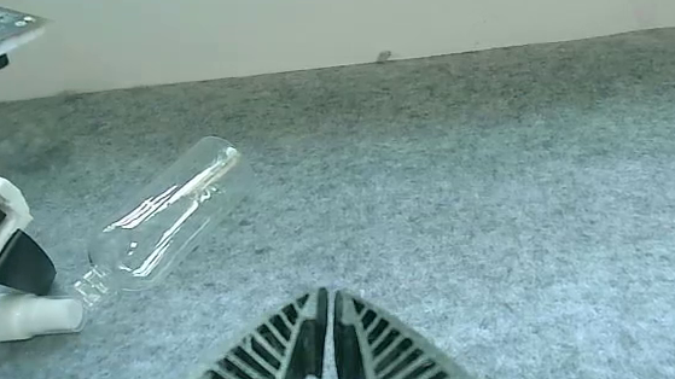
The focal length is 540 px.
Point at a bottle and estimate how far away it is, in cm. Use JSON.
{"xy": [149, 235], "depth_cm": 31.1}
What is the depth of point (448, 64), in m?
0.425
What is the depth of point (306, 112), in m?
0.396
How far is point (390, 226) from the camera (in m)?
0.295
